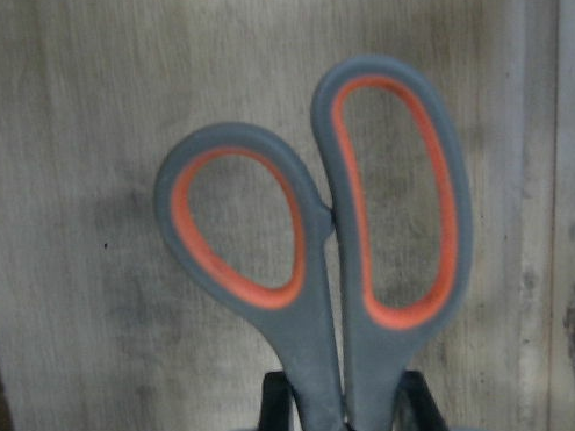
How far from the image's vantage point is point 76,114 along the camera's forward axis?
195 mm

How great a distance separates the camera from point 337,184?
0.14m

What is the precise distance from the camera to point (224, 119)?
193 millimetres

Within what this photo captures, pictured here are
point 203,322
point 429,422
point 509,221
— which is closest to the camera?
point 429,422

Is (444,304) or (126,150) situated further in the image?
(126,150)

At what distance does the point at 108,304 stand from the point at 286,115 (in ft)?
0.33

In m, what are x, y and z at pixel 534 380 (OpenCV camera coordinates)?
(0.079, 0.053, 0.171)

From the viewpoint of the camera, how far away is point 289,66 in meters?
0.19

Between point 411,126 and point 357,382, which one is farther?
point 411,126

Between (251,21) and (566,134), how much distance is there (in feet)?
0.35

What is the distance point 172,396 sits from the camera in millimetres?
218

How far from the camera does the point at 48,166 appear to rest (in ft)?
0.66

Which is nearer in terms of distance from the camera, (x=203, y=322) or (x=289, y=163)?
(x=289, y=163)

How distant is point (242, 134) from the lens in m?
0.14

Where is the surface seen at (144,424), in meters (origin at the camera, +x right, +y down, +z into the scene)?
(-0.058, 0.085, 0.221)

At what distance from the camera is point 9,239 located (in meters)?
0.21

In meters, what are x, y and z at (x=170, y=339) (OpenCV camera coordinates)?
(-0.046, 0.049, 0.213)

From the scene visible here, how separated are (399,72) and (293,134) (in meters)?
0.06

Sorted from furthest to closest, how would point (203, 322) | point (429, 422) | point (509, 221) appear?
point (203, 322) → point (509, 221) → point (429, 422)

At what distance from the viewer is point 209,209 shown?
0.658 feet

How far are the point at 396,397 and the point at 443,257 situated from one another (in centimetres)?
4.1

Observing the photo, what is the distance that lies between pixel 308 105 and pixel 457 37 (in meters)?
0.06

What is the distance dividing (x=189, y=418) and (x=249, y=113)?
124 mm
